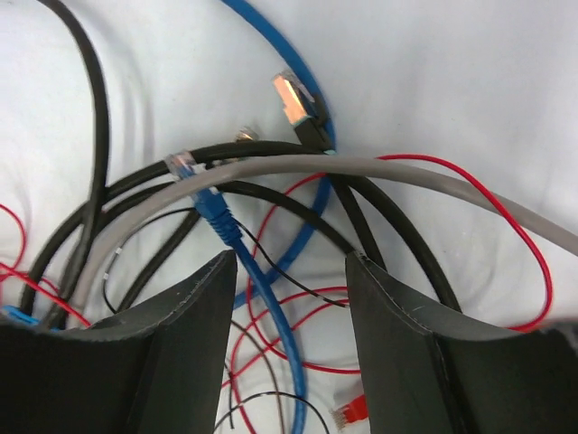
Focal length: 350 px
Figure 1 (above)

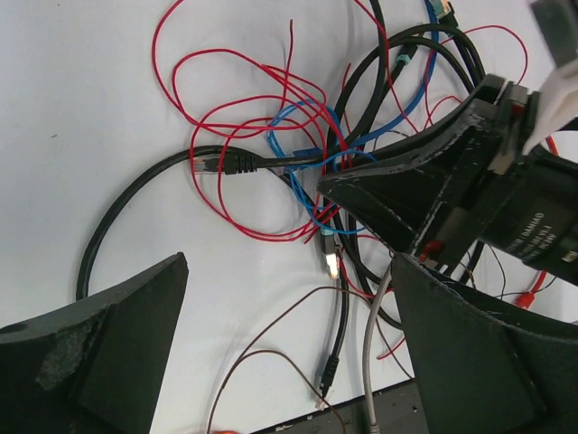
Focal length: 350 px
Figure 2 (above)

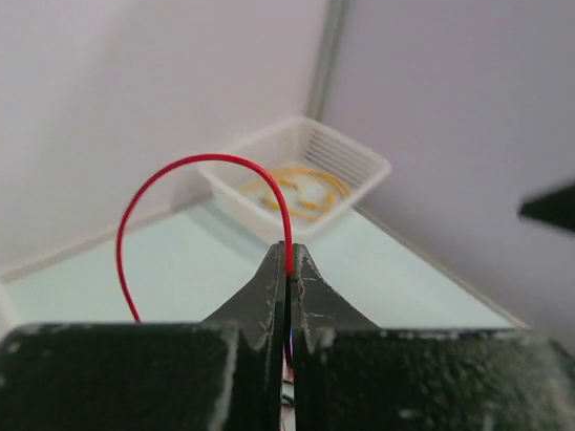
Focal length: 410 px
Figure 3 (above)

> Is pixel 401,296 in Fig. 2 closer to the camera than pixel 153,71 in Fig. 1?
Yes
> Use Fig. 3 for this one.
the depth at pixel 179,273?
69.7 cm
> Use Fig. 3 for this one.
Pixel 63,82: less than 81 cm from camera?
Yes
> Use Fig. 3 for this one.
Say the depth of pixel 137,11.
56.2 cm
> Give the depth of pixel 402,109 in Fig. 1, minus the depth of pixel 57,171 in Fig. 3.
-46.5 cm
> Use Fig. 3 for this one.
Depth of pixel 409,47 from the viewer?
75.7 cm
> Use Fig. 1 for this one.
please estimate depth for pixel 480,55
13.8 cm
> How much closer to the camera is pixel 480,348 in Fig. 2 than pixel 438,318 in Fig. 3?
63.2 cm
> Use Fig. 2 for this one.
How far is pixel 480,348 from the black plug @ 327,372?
23.2 cm
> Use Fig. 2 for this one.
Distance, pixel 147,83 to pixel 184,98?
2.4 cm
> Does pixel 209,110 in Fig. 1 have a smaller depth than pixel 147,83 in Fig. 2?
Yes
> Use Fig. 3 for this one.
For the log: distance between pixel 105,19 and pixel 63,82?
10.1 cm
